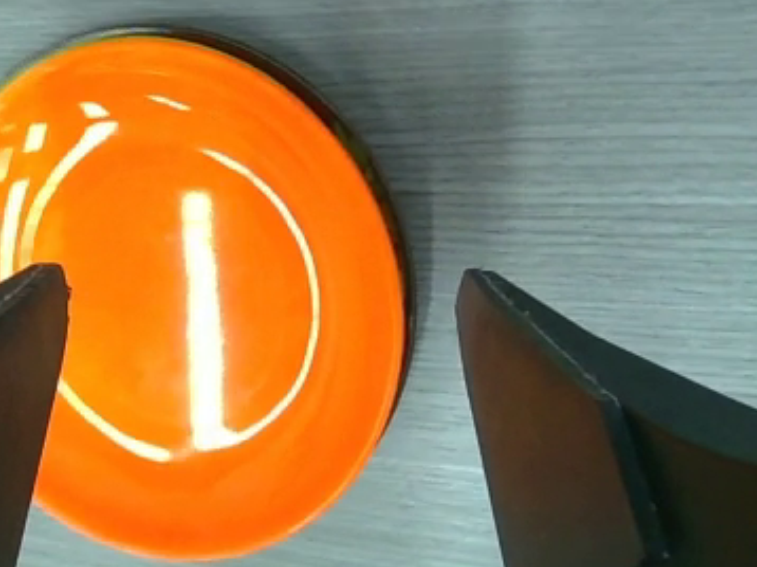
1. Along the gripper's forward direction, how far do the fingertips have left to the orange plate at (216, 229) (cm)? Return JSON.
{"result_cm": 6.4}
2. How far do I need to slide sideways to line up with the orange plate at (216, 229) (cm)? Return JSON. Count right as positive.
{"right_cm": -1.4}
